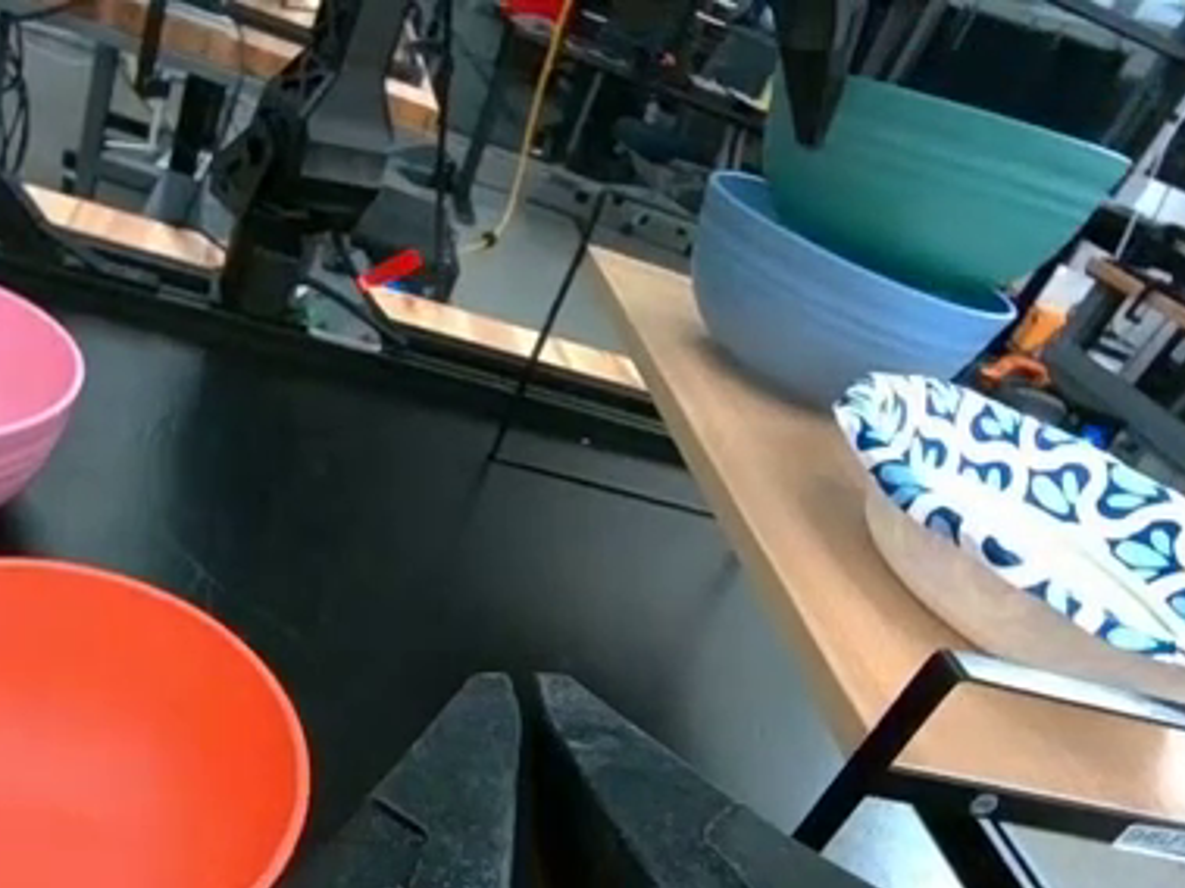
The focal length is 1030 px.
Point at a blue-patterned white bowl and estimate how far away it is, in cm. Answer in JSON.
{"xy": [1080, 529], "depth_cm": 40.3}
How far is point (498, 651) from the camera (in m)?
0.490
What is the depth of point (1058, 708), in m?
0.308
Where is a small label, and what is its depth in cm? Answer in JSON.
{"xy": [1149, 839], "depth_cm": 27.9}
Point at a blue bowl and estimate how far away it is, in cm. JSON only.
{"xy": [808, 314], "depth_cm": 43.3}
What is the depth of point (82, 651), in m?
0.331
